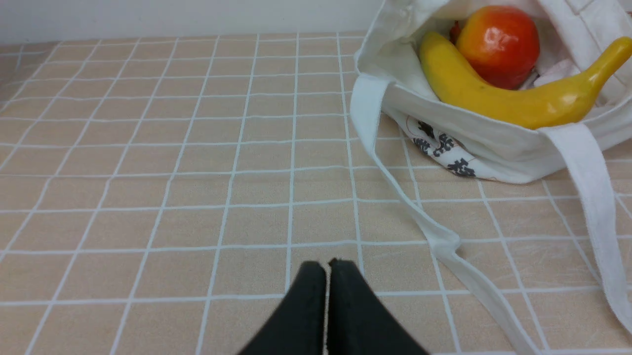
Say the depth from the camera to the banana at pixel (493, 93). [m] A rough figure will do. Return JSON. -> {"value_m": 0.32}
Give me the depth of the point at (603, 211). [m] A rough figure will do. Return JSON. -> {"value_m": 0.25}
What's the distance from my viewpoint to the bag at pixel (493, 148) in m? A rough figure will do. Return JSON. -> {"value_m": 0.31}
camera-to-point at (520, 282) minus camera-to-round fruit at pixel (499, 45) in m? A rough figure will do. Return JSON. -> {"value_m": -0.10}
